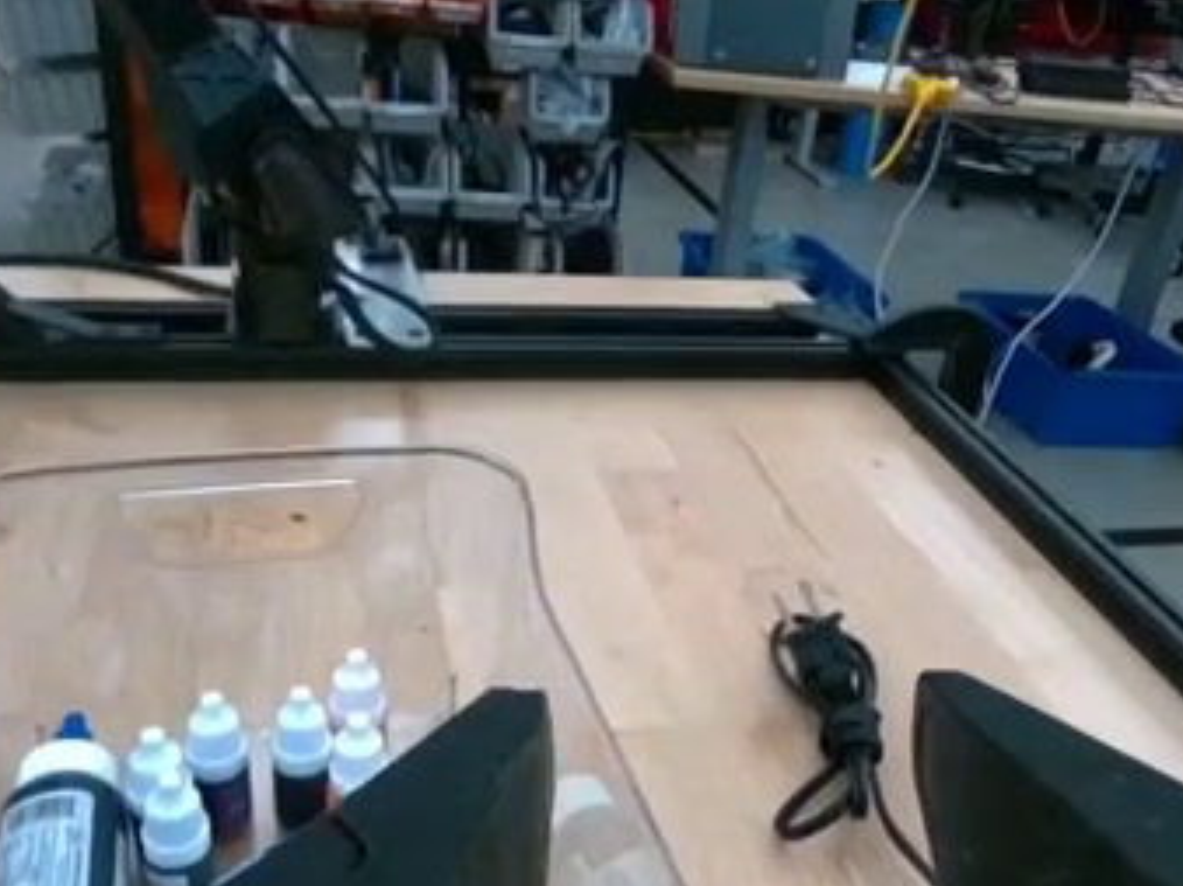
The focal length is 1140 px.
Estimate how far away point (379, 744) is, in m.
0.330
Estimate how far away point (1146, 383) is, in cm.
265.1
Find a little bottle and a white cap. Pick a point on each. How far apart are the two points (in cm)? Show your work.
Little bottle: at (215, 723), depth ≈ 32.6 cm
White cap: at (299, 723), depth ≈ 33.5 cm
Gap in the image plane ≈ 2.2 cm
Depth gap = 33.5 − 32.6 = 0.9 cm
Straight-line distance = √(gap in the image plane² + depth gap²) = √(2.2² + 0.9²) = 2.4 cm
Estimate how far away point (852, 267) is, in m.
3.217
